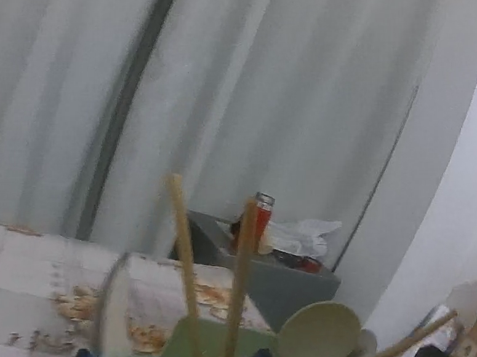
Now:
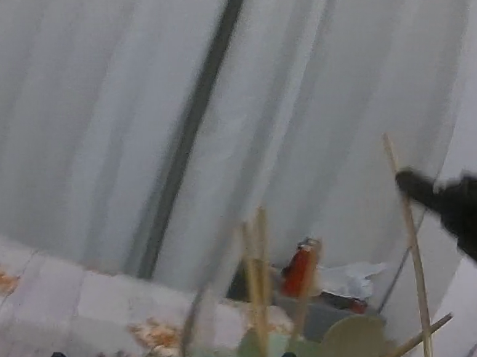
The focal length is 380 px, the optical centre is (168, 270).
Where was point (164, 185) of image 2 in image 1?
[104, 135]
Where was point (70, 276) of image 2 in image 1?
out of view
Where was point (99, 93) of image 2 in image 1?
[35, 38]
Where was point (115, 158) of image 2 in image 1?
[51, 107]
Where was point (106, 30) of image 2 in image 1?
out of view
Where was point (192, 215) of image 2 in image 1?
[134, 168]
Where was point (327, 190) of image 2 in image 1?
[281, 144]
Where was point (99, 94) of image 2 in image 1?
[35, 39]
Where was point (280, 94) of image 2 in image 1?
[234, 41]
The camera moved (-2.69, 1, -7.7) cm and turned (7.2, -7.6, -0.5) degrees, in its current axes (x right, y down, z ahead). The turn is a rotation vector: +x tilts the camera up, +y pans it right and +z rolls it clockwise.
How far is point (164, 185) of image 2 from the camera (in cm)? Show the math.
Match in image 1: (104, 135)
Lens distortion: too large to triangulate
Depth by eye ≈ 109.8 cm
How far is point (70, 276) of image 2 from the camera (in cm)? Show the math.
Match in image 1: out of view, so can't triangulate
Depth by eye ≈ 60.6 cm
